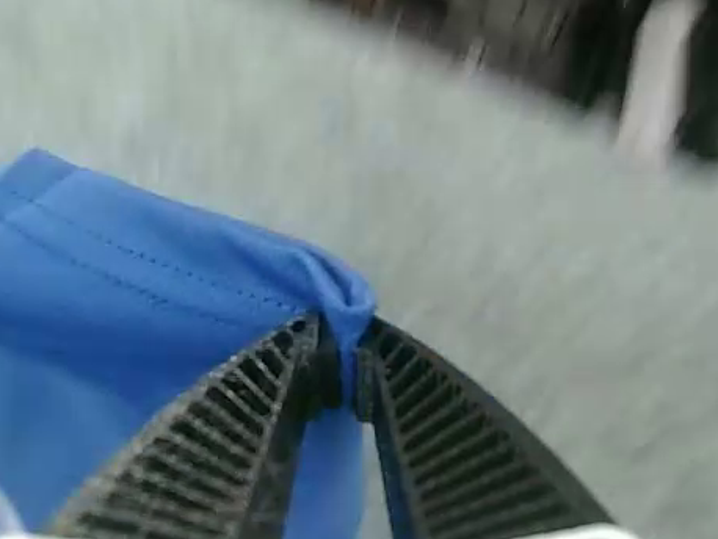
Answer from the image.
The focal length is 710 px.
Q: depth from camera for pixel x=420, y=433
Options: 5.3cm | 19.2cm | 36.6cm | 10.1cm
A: 10.1cm
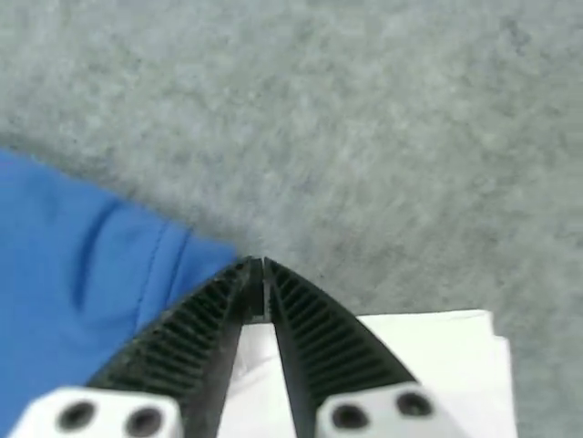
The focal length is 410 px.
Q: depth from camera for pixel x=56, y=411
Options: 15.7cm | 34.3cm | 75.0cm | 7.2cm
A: 7.2cm
